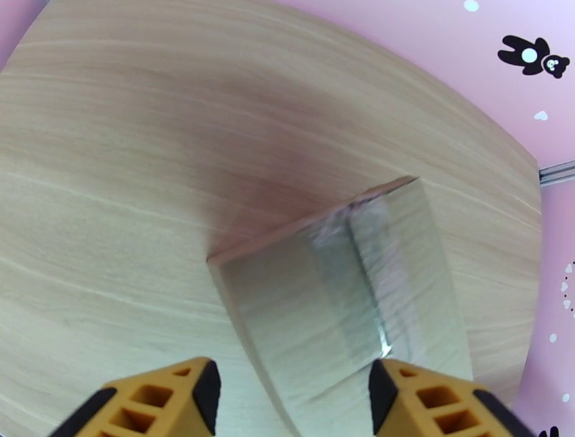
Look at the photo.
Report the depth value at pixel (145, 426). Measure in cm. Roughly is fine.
It's roughly 6 centimetres from the lens.

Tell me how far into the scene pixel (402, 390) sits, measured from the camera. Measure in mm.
67 millimetres.

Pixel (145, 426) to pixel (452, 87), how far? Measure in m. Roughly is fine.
About 0.60 metres apart.

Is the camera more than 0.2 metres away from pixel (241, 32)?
yes

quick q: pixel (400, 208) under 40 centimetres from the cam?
yes

